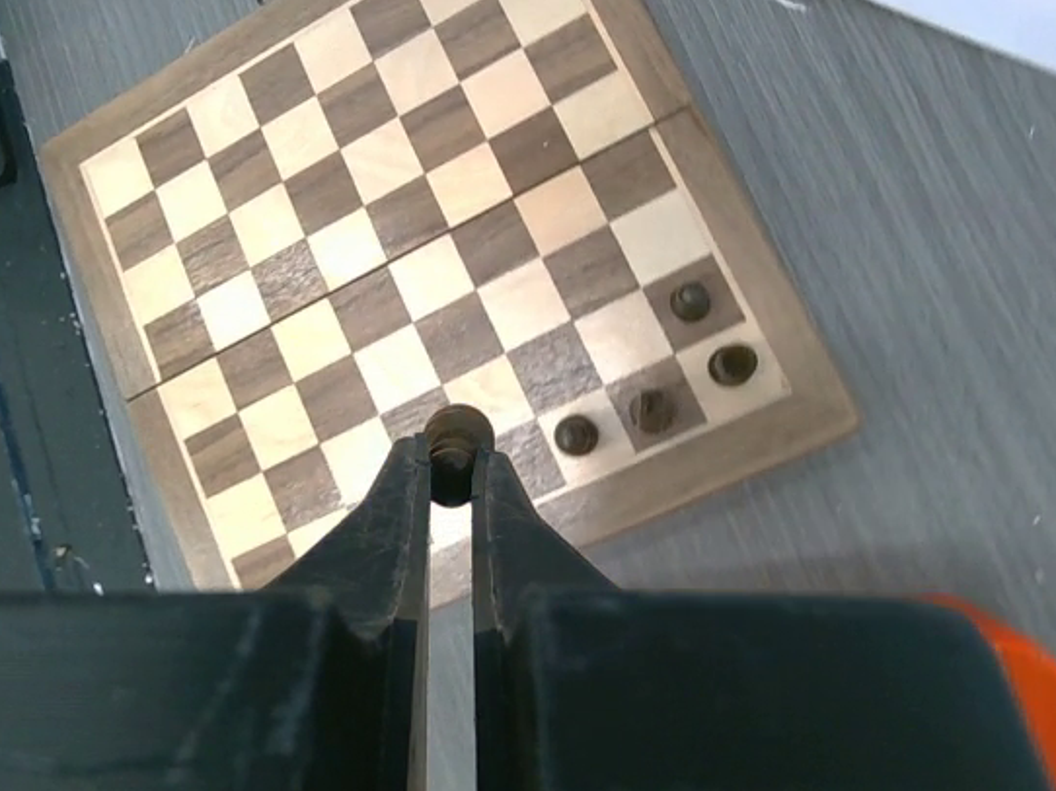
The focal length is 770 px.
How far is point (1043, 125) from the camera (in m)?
0.298
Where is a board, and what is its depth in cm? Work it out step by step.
Location: (437, 184)
Edges: (125, 397), (710, 138)
Size in pixels = sqrt((710 - 125)^2 + (397 - 138)^2) = 640 px
True size: about 28.4 cm
Distance from the camera = focal length * true size / size in pixels = 770 * 28.4 / 640 = 34.2 cm
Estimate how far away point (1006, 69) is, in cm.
30.3
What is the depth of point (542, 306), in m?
0.315
